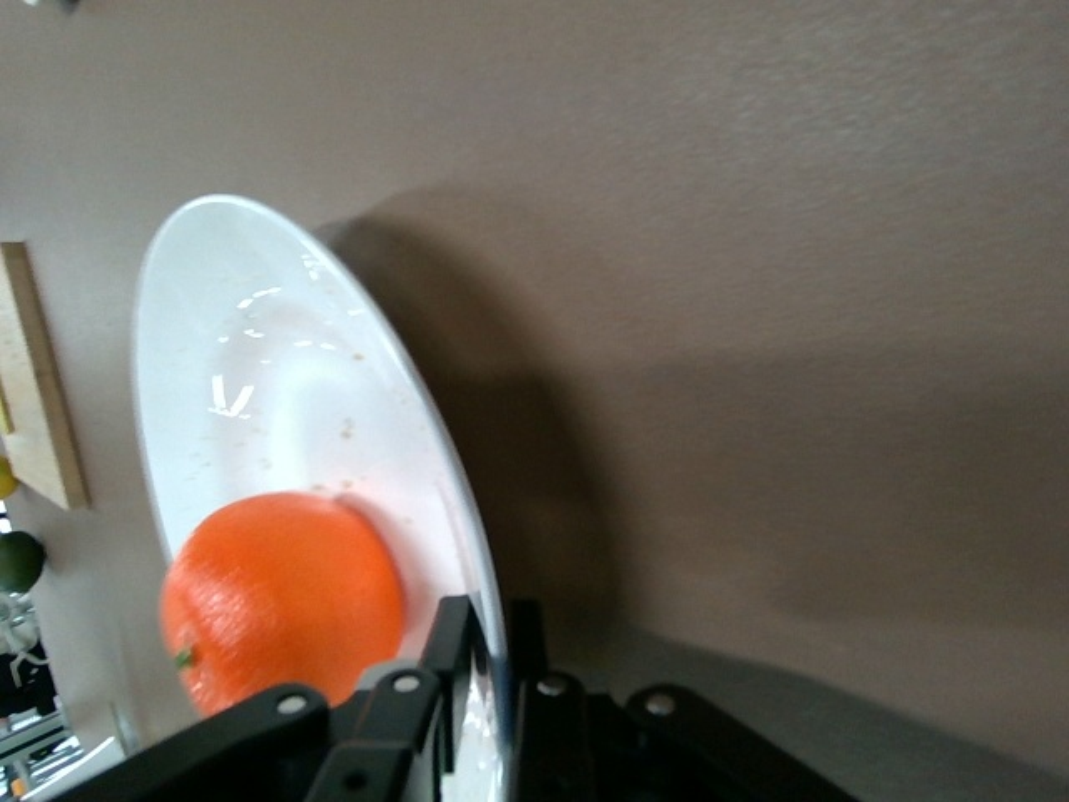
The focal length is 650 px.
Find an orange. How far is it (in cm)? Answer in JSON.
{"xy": [284, 592], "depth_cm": 17.8}
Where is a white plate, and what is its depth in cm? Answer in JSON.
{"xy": [276, 383], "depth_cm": 23.5}
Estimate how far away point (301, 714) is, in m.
0.107
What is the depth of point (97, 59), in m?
0.324
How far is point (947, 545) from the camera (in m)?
0.102
